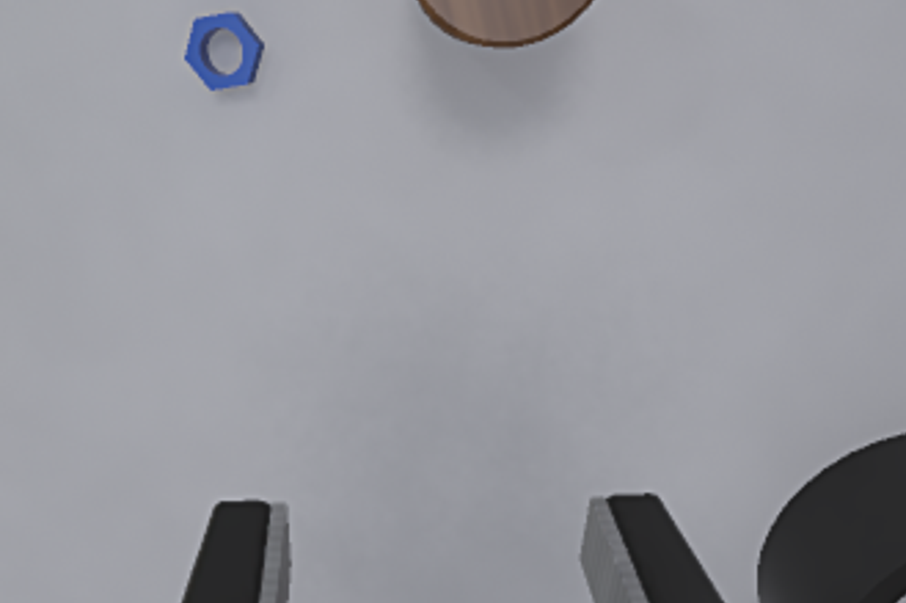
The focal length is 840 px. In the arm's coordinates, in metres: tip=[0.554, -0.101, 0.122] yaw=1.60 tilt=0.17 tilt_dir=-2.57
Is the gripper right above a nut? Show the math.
Nut: at (202, 50)
Where the gripper would land: (435, 268)
Error right in the picture: about -0.058 m
Error up in the picture: about 0.055 m
Picture right, in the arm's axes = (cos(yaw), sin(yaw)) = (cos(1.60), sin(1.60)) = (-0.029, 1.000)
Picture up, in the arm's axes = (-sin(yaw), cos(yaw)) = (-1.000, -0.029)
Move = error right * picture right + error up * picture up = -0.058 * (-0.029, 1.000) + 0.055 * (-1.000, -0.029) = (-0.053, -0.060) m
New position = tip + move = (0.554, -0.101) + (-0.053, -0.060) = (0.501, -0.161) m
Length of the move = sqrt((-0.053)^2 + (-0.060)^2) = 0.080 m
Lined up (within 0.02 m)? 0.080 >= 0.02, so no
